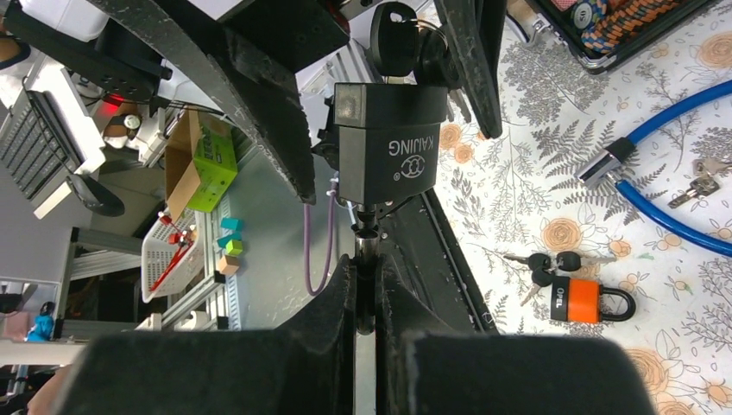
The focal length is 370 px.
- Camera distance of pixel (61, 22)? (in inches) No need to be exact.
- 13 inches
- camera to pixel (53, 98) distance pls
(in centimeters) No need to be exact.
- 64 centimeters
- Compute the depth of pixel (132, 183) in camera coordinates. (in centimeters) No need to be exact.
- 259 centimeters
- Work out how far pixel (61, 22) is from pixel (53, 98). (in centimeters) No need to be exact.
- 42 centimeters
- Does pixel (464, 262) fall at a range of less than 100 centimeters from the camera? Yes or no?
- yes
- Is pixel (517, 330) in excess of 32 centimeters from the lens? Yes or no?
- yes
